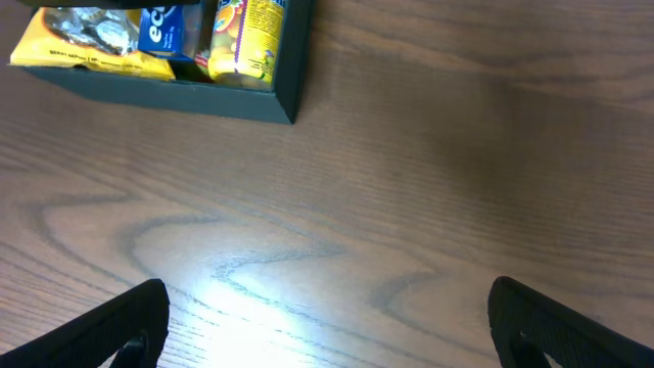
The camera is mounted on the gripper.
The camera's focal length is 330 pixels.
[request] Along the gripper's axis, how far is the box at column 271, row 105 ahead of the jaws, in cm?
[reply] 18.2 cm
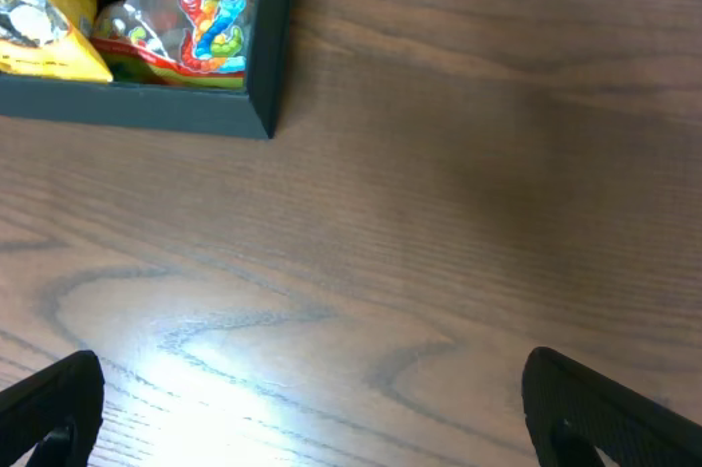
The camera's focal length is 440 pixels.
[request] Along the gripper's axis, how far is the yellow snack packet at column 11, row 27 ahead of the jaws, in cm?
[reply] 19.2 cm
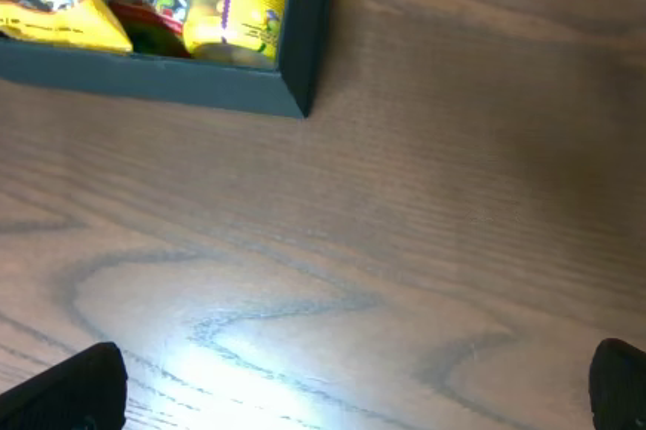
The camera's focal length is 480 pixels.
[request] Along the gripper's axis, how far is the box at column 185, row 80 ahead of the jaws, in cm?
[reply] 18.7 cm
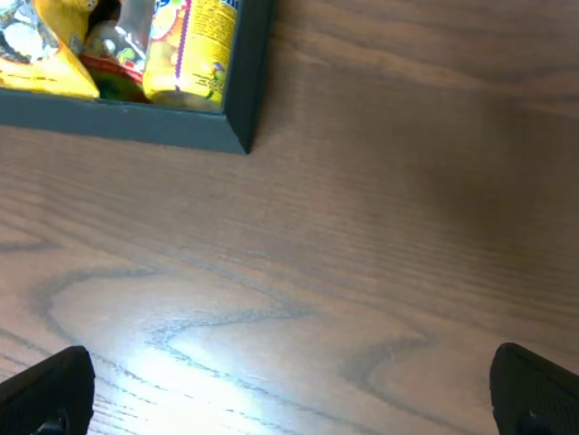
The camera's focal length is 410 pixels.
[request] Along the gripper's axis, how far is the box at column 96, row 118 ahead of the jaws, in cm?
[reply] 19.7 cm
